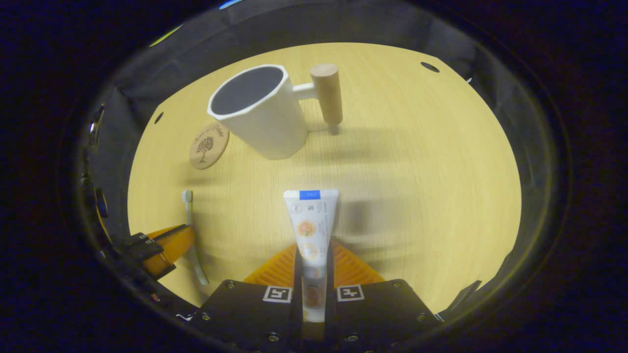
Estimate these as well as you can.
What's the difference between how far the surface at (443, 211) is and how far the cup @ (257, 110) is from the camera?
~5 cm

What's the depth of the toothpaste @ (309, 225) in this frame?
~12 cm

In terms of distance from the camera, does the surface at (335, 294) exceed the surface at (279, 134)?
no

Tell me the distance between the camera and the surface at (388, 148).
~18 cm

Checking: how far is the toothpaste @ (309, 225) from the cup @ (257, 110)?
~11 cm

